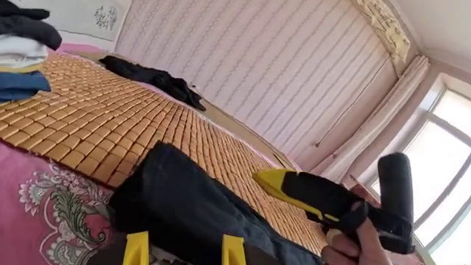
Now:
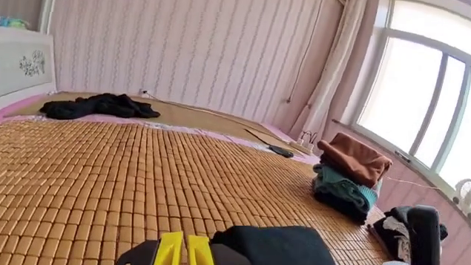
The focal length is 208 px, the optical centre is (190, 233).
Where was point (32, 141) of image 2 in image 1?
[93, 79]
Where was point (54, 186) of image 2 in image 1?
[117, 119]
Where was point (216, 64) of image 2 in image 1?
[267, 88]
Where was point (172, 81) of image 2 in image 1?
[222, 86]
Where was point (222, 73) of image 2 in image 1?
[268, 97]
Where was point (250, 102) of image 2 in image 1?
[283, 132]
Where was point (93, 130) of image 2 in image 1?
[150, 95]
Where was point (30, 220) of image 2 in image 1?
[92, 132]
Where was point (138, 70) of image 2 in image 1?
[195, 64]
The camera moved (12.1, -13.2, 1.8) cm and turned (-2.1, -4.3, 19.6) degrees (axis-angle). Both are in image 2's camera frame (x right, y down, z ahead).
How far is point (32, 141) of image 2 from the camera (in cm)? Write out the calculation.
Same point in image 1: (93, 79)
Lens distortion: too large to triangulate
Estimated depth: about 74.3 cm
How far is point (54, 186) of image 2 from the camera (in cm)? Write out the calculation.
Same point in image 1: (117, 119)
Lens distortion: too large to triangulate
Estimated depth: about 52.2 cm
